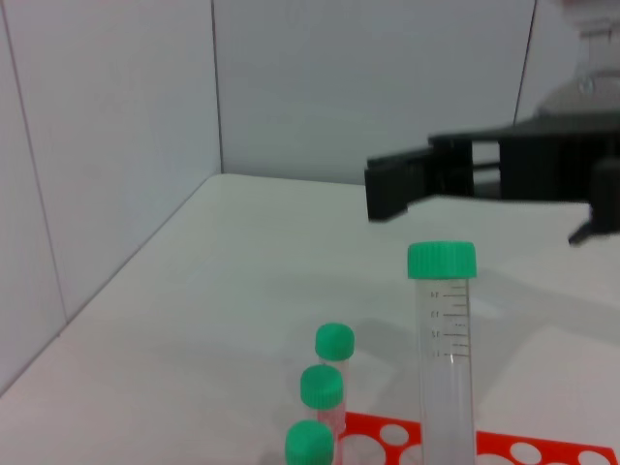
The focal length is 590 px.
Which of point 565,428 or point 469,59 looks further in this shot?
point 469,59

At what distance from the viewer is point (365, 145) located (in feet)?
2.502

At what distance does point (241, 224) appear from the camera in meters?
0.676

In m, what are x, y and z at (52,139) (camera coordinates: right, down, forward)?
(-0.185, -0.070, 0.441)

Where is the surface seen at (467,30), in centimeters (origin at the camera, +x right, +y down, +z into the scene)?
(18.5, -23.1, 67.2)

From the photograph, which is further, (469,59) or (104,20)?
(469,59)

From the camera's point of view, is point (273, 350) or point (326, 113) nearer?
point (273, 350)

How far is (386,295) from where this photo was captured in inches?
21.86

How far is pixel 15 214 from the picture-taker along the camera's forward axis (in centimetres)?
41.2

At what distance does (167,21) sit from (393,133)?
0.305m

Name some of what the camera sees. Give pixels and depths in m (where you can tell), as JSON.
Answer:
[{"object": "test tube", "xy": [444, 357]}, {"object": "grey wall", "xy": [369, 87], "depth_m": 0.725}]

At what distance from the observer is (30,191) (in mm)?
424

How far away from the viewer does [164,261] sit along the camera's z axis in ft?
1.961

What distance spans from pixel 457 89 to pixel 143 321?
1.477 feet

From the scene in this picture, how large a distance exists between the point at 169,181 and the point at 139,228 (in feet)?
0.254

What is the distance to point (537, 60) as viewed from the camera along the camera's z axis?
67.2 cm

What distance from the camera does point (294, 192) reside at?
761mm

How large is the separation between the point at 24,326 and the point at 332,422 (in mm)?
265
